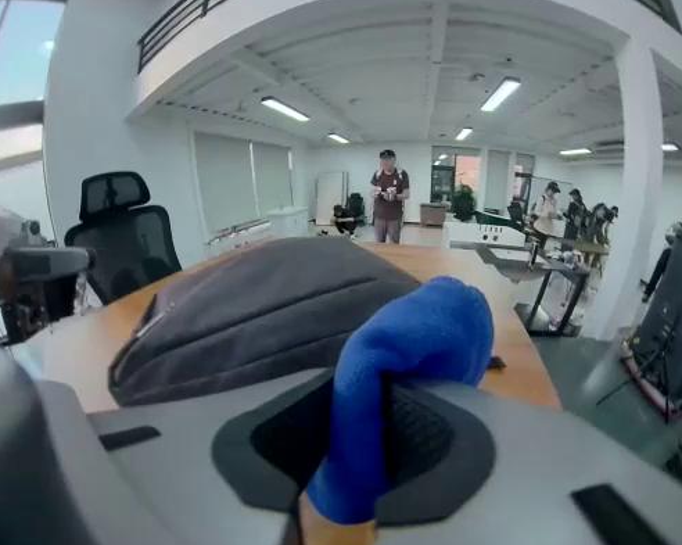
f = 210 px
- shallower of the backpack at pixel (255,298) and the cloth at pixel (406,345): the cloth
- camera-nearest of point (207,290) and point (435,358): point (435,358)
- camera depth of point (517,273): 45.2 in
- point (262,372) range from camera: 6.7 in
